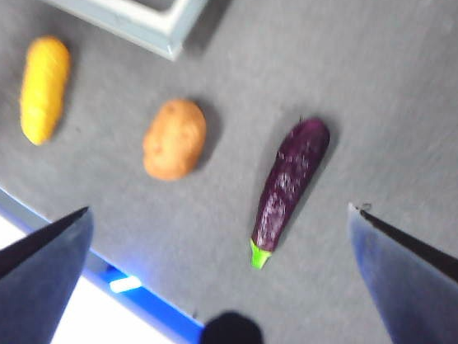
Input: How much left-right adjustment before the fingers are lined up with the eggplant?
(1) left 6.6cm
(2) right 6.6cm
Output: 2
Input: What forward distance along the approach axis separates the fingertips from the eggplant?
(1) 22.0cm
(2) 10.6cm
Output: 1
